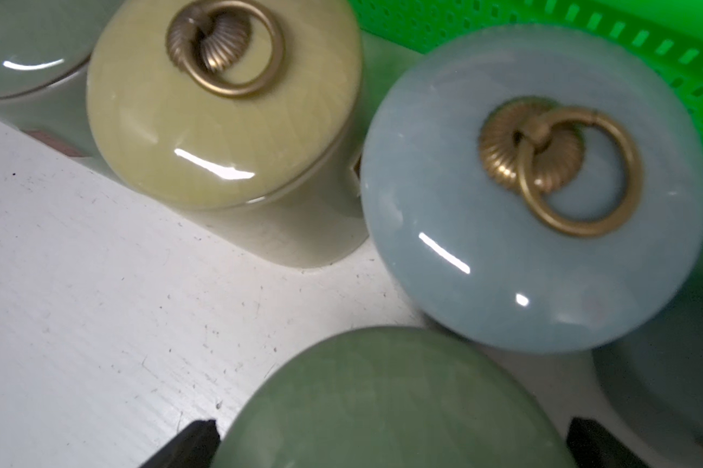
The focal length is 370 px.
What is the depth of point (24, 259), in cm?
18.4
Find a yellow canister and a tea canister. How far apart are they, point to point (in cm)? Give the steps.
Yellow canister: pixel (227, 67), depth ~ 9.0 cm
Tea canister: pixel (527, 110), depth ~ 7.8 cm
Gap in the image plane ~ 7.0 cm
Depth gap = 9.0 - 7.8 = 1.2 cm
Distance = sqrt(gap in the image plane**2 + depth gap**2) = sqrt(7.0**2 + 1.2**2) = 7.1 cm
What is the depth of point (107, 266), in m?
0.18
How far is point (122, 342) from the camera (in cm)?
16.9
